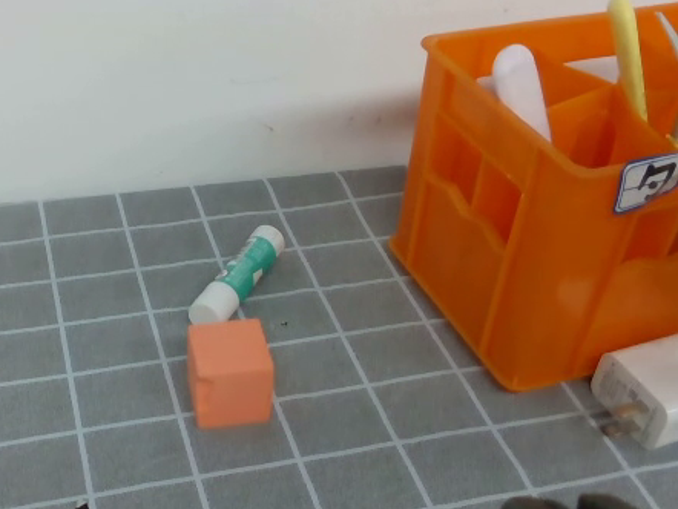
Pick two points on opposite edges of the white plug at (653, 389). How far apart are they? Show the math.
True size: about 5.1 cm
Edge pixels: (641, 344), (668, 443)
Size in the image = sqrt((668 - 641)^2 + (443 - 344)^2) = 103 px
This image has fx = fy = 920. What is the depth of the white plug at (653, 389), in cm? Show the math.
Depth = focal length * true size / size in the image = 920 * 5.1 / 103 = 45.6 cm
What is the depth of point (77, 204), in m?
0.63
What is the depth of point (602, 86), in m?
0.48
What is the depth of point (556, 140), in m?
0.47
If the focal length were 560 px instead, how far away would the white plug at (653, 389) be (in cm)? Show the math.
Depth = focal length * true size / size in the image = 560 * 5.1 / 103 = 27.7 cm
